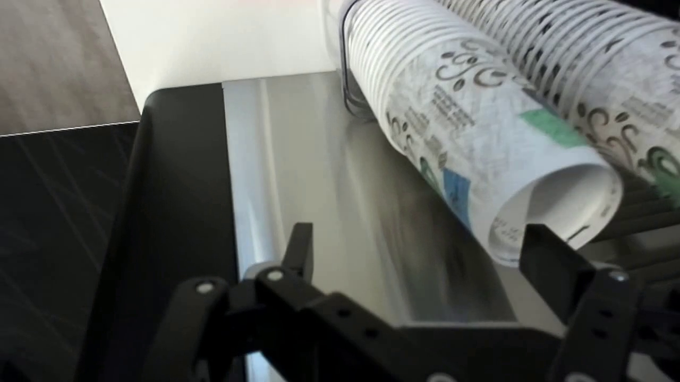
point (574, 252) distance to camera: 5 inches
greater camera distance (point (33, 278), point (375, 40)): point (33, 278)
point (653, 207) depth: 10 inches
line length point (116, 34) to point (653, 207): 18 inches
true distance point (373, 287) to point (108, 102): 50 inches
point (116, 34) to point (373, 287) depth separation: 5 inches
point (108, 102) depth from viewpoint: 47 inches
